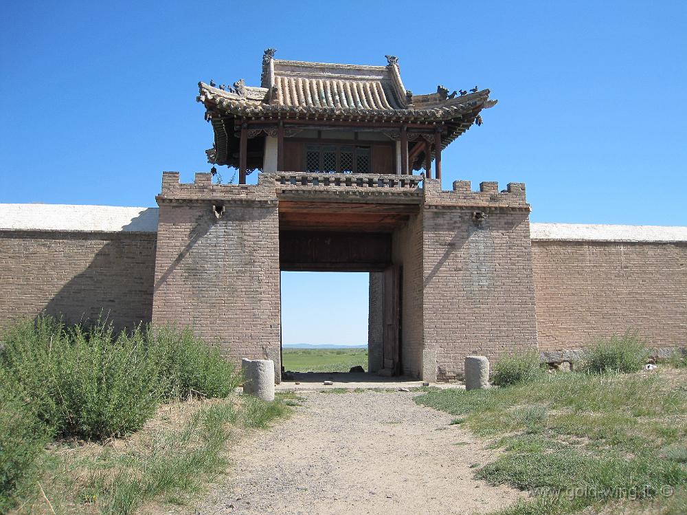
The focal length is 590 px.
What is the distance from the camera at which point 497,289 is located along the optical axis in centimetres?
1523

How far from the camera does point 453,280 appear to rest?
49.5 ft

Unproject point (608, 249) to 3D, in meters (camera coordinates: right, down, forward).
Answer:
(7.50, -0.23, 16.84)

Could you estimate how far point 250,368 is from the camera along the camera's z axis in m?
11.0

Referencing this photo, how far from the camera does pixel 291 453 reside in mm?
7664

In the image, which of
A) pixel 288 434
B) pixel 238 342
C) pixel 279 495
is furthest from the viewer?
pixel 238 342

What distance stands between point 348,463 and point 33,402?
363 cm

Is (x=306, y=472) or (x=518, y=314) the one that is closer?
(x=306, y=472)

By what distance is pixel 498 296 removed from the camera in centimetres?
1520

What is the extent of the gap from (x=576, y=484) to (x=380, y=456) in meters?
2.82

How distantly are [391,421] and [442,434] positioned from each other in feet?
4.35

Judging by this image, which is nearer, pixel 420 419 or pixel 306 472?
pixel 306 472

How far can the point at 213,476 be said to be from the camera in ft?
20.7

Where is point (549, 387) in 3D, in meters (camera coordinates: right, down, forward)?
(3.47, 2.19, 10.02)

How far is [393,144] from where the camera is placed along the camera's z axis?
1680 cm

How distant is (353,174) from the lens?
1517cm

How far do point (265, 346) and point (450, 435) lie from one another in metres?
6.73

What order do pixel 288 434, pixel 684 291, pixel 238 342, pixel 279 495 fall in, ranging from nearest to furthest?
pixel 279 495 → pixel 288 434 → pixel 238 342 → pixel 684 291

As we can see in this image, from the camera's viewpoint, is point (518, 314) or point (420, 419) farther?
point (518, 314)

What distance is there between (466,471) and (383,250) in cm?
1258

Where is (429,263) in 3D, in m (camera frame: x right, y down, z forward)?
(2.17, 0.14, 15.06)

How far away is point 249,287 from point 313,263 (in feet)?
14.0

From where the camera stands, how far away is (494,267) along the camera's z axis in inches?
604
